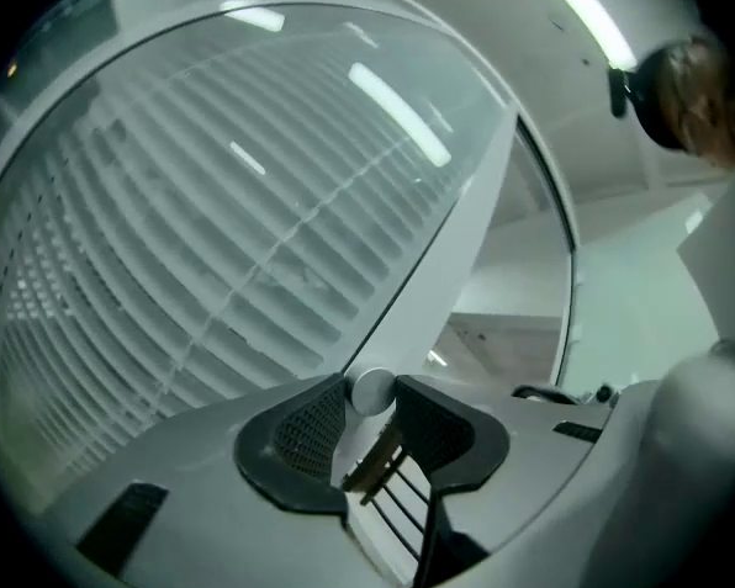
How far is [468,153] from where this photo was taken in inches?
8.17

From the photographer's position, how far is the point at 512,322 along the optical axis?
1425 millimetres

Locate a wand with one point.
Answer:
(371, 391)

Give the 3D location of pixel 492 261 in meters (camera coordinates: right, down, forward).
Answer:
(1.453, -0.361, 1.911)

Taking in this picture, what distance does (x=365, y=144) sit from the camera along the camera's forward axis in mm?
142

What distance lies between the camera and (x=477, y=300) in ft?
5.83

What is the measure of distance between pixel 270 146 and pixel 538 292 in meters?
1.93

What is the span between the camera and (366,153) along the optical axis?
5.62 inches

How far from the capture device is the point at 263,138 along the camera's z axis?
0.11m

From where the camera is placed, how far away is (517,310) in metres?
1.36

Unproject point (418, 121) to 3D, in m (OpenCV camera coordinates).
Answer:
(0.063, -0.210, 0.171)

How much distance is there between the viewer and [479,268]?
2028 millimetres

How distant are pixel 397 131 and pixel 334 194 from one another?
0.11 metres
